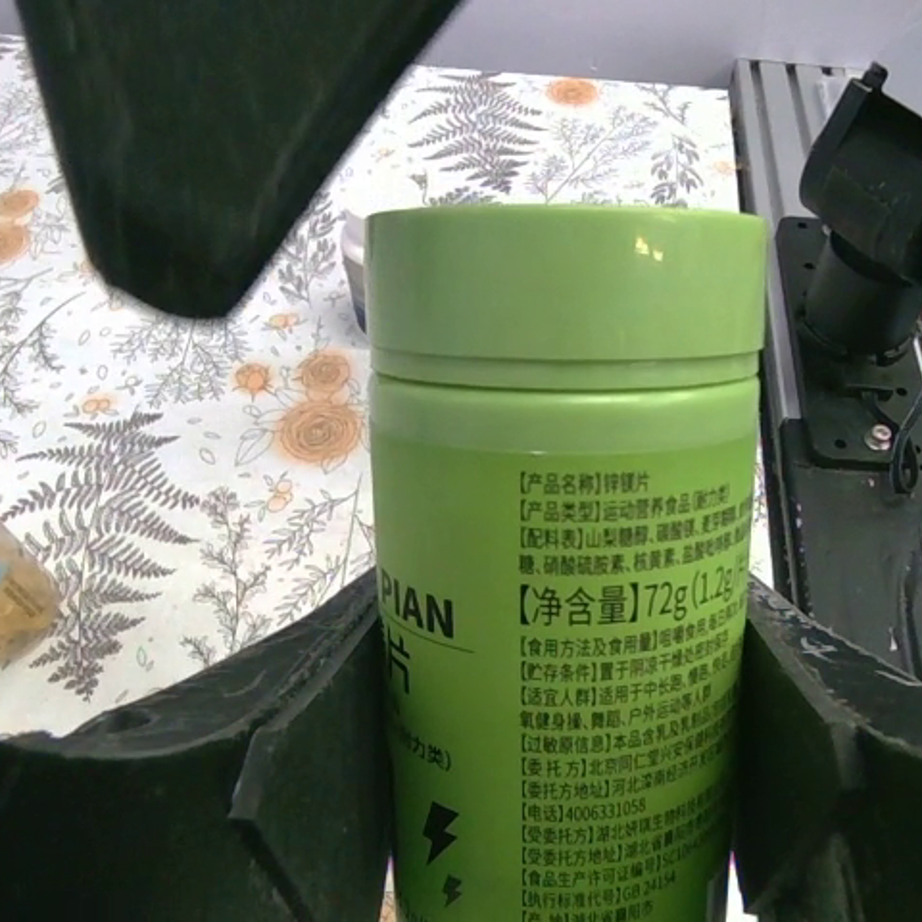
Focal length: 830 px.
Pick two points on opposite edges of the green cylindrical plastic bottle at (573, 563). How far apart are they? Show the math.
Actual span ≈ 4.4 cm
Edges: (379, 563), (748, 563)
Span in pixels = 748 − 379 = 369 px
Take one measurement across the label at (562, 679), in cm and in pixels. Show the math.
Actual span ≈ 4.3 cm
Edges: (388, 679), (736, 679)
Span in pixels = 736 − 388 = 348 px
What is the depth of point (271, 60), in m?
0.073
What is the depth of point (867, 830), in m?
0.068
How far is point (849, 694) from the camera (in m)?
0.084
